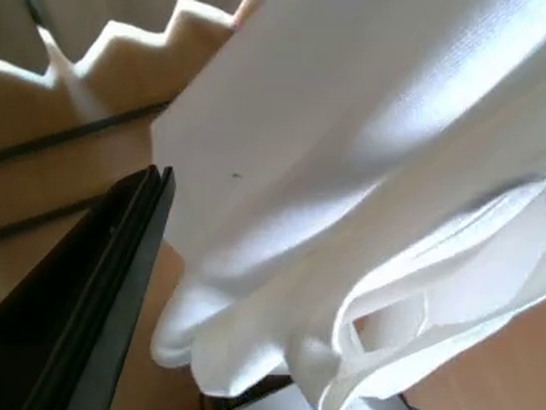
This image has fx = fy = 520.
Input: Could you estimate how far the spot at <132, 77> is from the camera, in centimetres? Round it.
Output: 126 centimetres.
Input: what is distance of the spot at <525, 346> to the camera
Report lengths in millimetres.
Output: 1281 millimetres.
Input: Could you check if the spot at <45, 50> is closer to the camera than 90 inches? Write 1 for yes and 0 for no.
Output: 1
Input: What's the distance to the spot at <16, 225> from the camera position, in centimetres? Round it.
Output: 114 centimetres.
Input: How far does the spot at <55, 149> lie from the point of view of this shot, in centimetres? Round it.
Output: 119 centimetres.
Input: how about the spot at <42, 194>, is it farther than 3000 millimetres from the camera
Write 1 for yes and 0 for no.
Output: 0
